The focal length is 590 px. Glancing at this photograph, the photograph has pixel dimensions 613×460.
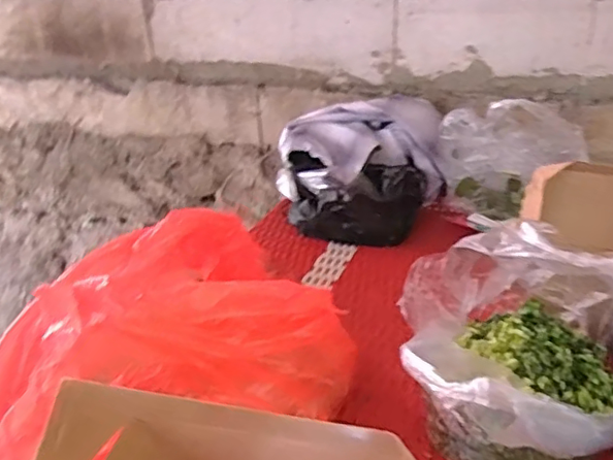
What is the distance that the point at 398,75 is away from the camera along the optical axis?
4.275ft

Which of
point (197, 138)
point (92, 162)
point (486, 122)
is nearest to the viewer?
point (486, 122)

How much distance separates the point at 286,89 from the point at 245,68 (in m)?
0.137

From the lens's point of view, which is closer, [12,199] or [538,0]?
[538,0]

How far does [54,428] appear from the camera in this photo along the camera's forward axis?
0.291m

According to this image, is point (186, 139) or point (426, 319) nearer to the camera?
point (426, 319)

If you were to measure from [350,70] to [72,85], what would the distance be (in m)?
0.773

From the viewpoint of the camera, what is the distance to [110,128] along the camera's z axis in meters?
1.580

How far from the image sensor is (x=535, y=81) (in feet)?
3.915

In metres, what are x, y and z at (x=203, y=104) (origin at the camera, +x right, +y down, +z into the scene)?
(-0.251, -0.307, 1.433)

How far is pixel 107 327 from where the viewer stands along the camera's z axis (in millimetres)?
415

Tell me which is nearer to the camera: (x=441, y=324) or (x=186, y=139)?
(x=441, y=324)

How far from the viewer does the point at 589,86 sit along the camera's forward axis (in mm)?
1163

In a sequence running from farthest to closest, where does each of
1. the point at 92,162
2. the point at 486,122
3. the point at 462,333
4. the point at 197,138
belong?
the point at 92,162, the point at 197,138, the point at 486,122, the point at 462,333

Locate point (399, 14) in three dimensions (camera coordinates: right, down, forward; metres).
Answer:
(0.199, -0.458, 1.228)

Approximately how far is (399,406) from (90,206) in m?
1.334

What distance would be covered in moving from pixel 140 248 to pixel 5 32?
1.313 m

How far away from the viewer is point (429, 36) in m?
1.231

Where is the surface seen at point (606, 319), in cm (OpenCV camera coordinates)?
(28.7, 8.5, 55.7)

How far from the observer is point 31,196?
172.5 centimetres

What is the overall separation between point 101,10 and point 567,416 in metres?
1.462

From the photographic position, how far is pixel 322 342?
1.744 feet

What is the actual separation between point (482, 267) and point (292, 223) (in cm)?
41.6
